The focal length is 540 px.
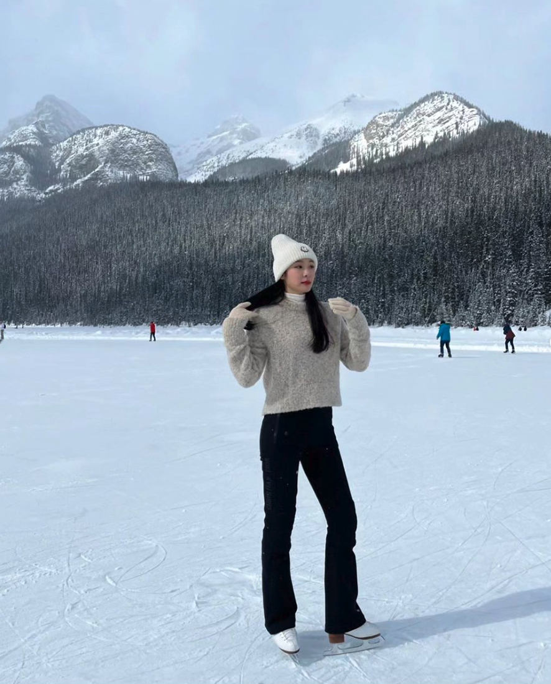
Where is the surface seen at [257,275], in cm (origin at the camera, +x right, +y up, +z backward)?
(-265, 957, -7756)

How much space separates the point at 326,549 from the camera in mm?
2518

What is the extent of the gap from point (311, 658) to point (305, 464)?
0.83 metres

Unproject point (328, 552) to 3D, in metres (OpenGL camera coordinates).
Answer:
(0.25, -0.98, -2.50)

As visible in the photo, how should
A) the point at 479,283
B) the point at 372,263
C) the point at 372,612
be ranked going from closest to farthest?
the point at 372,612, the point at 479,283, the point at 372,263

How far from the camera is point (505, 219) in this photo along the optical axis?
5878 centimetres

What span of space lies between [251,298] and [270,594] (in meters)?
1.34

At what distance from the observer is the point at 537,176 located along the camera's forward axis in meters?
62.7

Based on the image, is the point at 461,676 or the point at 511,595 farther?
the point at 511,595

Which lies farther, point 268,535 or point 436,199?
point 436,199

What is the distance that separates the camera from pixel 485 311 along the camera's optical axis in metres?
50.8

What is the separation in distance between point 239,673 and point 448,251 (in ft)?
207

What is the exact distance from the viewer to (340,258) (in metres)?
71.8

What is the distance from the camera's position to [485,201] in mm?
64312

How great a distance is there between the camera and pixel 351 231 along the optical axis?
246 ft

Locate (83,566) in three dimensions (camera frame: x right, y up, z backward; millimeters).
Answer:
(-1144, -1341, -3201)

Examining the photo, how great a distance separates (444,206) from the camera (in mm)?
69125

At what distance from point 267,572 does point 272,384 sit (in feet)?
2.82

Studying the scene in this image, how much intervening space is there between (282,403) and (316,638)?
1122 mm

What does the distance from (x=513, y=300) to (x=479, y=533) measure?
176 feet

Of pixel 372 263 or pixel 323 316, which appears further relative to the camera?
pixel 372 263

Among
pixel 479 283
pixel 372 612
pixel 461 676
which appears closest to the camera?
pixel 461 676

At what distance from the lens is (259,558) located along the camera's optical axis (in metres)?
3.33
